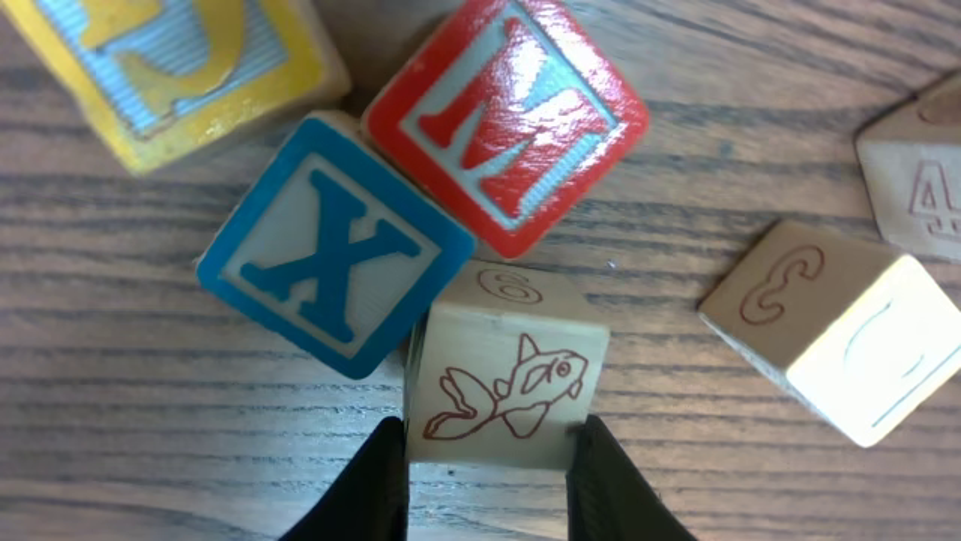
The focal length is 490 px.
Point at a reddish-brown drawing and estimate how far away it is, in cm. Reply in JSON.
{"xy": [545, 380], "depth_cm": 8.1}
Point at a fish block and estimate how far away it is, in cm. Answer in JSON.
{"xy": [508, 344], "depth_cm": 7.9}
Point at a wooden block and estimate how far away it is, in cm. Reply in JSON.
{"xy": [832, 310], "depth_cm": 8.6}
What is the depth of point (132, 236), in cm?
9.4
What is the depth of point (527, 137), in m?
0.07
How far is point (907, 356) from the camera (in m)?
0.09
